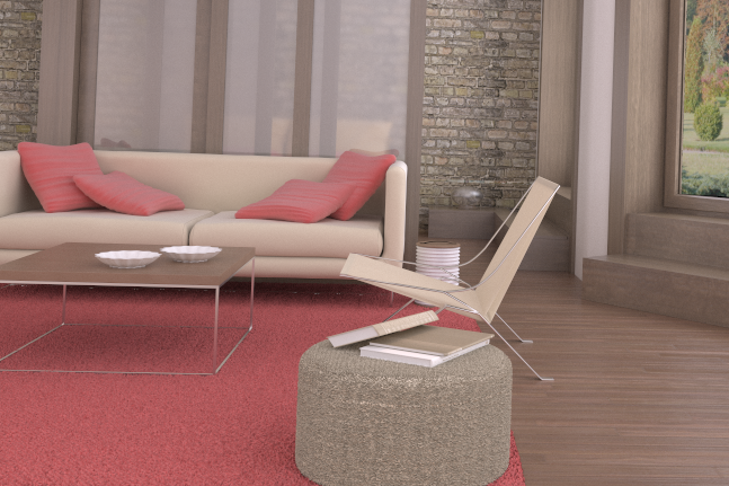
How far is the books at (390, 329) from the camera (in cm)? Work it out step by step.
Edge pixels: (330, 342), (438, 315)
Physical size ≈ 32.3 cm
Size in the image = √((438 - 330)² + (342 - 315)²) = 111 px
Focal length ≈ 1000 px
Depth = focal length · physical size / size in the image = 1000 · 32.3 / 111 = 291.0 cm
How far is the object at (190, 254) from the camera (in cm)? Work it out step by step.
Edge pixels: (159, 251), (221, 251)
Physical size ≈ 25.2 cm
Size in the image = 221 - 159 = 62 px
Depth = focal length · physical size / size in the image = 1000 · 25.2 / 62 = 406.5 cm
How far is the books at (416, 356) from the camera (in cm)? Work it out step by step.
Edge pixels: (360, 351), (487, 345)
Physical size ≈ 36.6 cm
Size in the image = √((487 - 360)² + (351 - 345)²) = 127 px
Depth = focal length · physical size / size in the image = 1000 · 36.6 / 127 = 288.2 cm
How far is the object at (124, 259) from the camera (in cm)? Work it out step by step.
Edge pixels: (95, 257), (159, 257)
Physical size ≈ 24.9 cm
Size in the image = 159 - 95 = 64 px
Depth = focal length · physical size / size in the image = 1000 · 24.9 / 64 = 389.1 cm
